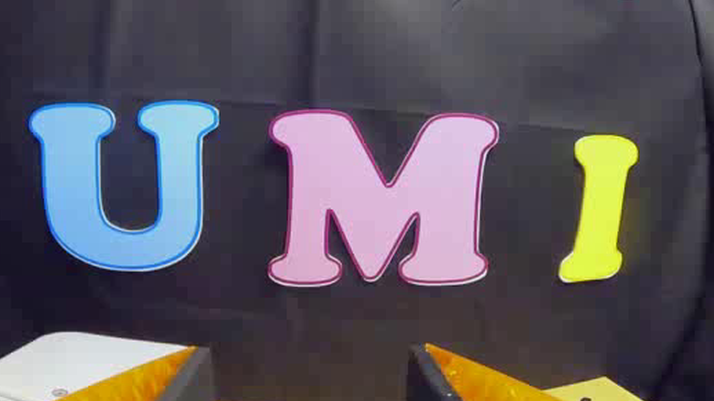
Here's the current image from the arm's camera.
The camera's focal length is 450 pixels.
> what is distance of pixel [612, 356] to the camera
Roughly is fine. Tell me briefly.
Looks like 799 mm.
> Along the viewing direction, how far away is pixel [481, 244]? Roughly is fine. Tell me briefly.
722 mm, roughly.
> Give me the range from the camera to pixel [399, 229]. Roughly is fine. Tell me briefly.
Roughly 700 mm.
> I'd like the distance from the camera to pixel [593, 194]. Roughly is fine. Tell me briefly.
Roughly 738 mm from the viewpoint.
> Find the depth of pixel [474, 307]. Roughly is fine. Answer in a sentence.
I'd estimate 744 mm.
> How much distance lies between pixel [612, 356] and pixel [474, 307], point to point? Roughly is fine. Tell me briefly.
About 403 mm.
> Report the point-to-point distance between pixel [33, 334] and pixel [481, 244]. Roughly is fine. Tell me briefly.
roughly 866 mm
> how far away is pixel [334, 385] from the camera in this shot
Roughly is fine. Answer in a sentence.
It's about 758 mm away.
